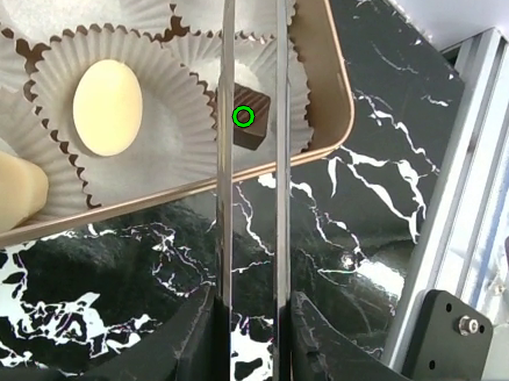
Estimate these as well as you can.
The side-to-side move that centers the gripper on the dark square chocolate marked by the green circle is 0.7 centimeters left.
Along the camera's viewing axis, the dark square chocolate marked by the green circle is 22.0 centimeters out.
